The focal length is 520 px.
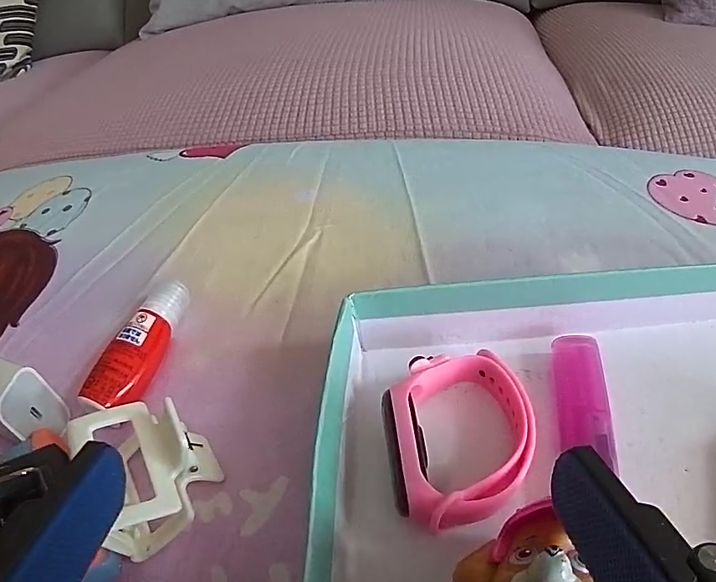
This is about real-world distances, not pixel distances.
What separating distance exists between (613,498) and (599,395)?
93mm

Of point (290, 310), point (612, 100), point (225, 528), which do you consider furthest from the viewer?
point (612, 100)

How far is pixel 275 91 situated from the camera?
43.8 centimetres

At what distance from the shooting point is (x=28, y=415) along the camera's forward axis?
6.99 inches

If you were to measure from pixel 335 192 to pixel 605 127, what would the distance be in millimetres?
273

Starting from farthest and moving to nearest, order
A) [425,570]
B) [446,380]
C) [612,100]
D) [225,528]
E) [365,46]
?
[365,46], [612,100], [446,380], [225,528], [425,570]

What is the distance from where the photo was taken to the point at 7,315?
9.77 inches

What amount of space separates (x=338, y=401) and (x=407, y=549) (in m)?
0.054

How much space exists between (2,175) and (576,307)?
50.5 centimetres

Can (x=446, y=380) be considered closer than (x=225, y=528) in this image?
No

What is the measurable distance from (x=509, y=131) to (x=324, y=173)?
16.3 centimetres

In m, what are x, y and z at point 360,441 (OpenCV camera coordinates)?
(0.001, 0.053, 0.176)

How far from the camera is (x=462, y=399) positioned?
18.4 centimetres

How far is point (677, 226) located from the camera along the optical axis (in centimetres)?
24.0

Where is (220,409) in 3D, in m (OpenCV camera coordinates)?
(-0.055, 0.047, 0.197)

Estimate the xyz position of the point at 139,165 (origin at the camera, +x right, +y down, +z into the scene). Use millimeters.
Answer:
(-167, -97, 362)

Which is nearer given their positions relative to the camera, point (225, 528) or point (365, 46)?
point (225, 528)

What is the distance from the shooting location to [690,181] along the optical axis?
0.269 m

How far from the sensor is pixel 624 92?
0.418 metres

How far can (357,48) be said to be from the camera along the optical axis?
503mm

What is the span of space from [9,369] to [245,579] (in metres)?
0.127

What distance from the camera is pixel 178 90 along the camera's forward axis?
1.595 feet

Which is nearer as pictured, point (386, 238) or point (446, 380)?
point (446, 380)
